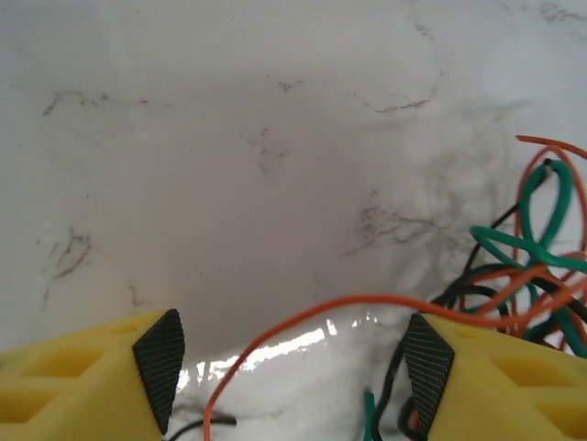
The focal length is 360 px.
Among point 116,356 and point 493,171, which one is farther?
point 493,171

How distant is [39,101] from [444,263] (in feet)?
0.418

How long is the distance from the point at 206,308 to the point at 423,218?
0.245ft

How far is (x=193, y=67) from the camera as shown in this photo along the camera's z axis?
93 mm

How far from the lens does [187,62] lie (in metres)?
0.092

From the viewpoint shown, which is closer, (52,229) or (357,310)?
(52,229)

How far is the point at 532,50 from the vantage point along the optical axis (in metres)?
0.122

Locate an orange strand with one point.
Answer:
[367, 298]

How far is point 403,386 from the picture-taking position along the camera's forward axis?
0.414 ft

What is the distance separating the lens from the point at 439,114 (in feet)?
0.378

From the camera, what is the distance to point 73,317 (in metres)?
0.093

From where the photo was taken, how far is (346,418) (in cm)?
12.1

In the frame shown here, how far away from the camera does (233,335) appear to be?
0.348ft

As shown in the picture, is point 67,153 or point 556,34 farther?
point 556,34

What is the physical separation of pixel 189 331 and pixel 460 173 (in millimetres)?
101

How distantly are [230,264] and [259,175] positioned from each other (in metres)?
0.027

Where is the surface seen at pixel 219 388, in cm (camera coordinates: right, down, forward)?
(-2.2, 5.1, 10.7)

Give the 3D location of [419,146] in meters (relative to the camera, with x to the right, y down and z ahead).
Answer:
(0.041, -0.024, 0.115)
